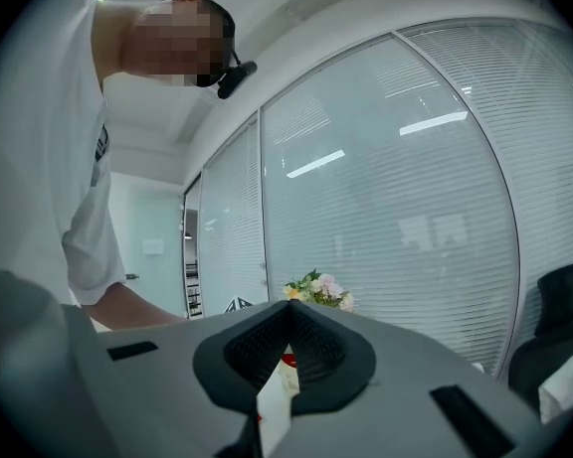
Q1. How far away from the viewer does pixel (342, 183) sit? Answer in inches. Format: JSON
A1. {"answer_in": 23.1}

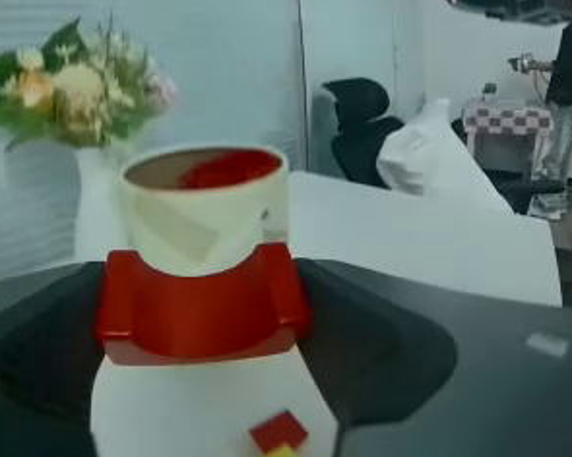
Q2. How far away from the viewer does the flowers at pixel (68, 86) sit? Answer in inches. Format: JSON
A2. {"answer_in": 8.4}

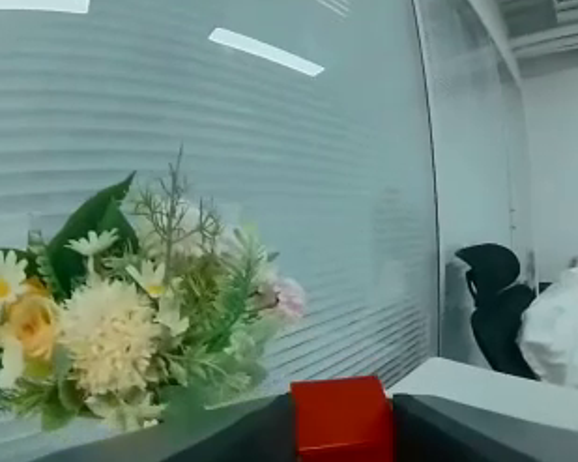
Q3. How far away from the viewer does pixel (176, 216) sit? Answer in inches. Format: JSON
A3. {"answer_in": 6.8}

